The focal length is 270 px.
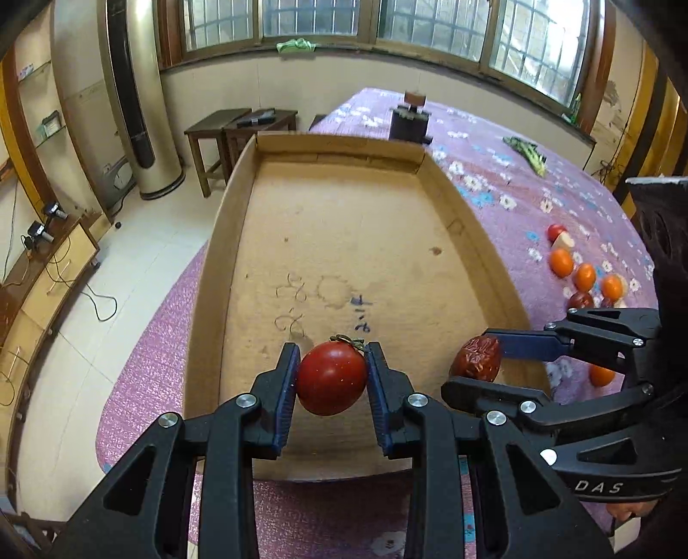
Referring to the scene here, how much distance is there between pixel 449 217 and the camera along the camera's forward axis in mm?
243

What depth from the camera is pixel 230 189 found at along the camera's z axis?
0.189 m

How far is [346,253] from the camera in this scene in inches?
8.10

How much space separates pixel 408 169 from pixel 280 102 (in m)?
1.361

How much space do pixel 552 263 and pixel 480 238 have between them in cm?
12.4

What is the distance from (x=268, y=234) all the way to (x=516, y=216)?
0.308 meters

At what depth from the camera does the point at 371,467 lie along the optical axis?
9.9 centimetres

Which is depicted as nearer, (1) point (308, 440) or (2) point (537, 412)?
(2) point (537, 412)

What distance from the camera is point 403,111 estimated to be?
13.49 inches

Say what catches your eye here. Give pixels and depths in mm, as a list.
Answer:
- red cherry tomato (331, 379): 96 mm
- green vegetable (527, 153): 417 mm
- shallow cardboard tray (215, 275): 154 mm
- purple flowered cloth (516, 189): 314 mm

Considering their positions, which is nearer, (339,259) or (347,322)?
(347,322)

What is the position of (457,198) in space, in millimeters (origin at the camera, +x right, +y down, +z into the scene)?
(124, -82, 231)

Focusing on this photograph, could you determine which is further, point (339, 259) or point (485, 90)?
point (485, 90)

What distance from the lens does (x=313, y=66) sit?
1050 mm

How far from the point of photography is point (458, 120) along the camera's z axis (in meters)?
0.517

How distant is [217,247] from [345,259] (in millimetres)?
95

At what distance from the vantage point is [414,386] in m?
0.147

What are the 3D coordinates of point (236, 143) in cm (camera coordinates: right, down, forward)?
(-49.5, -72.2, 119.0)
